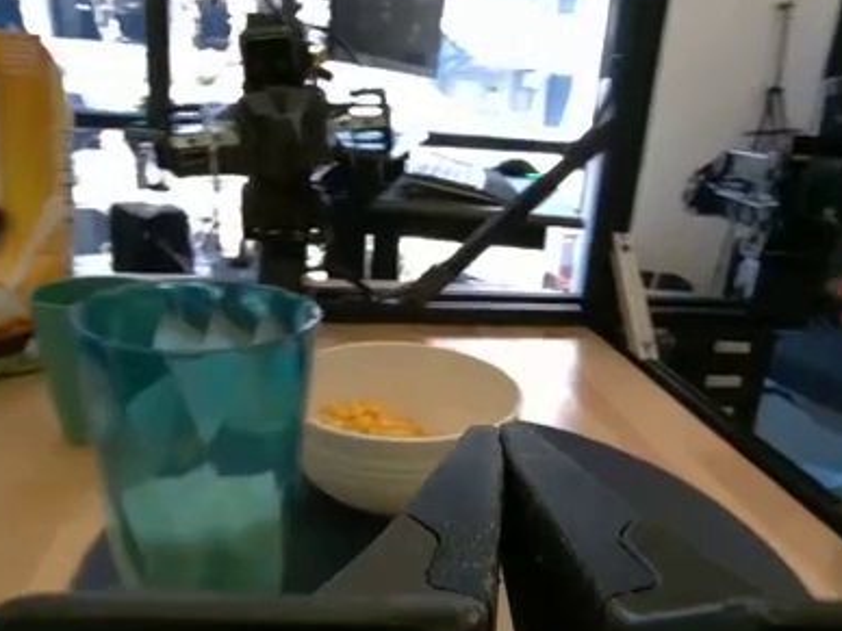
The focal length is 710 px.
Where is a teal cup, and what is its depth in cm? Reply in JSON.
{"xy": [183, 484], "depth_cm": 23.7}
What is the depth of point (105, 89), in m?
3.127
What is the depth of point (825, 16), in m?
3.354
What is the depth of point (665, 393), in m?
0.643
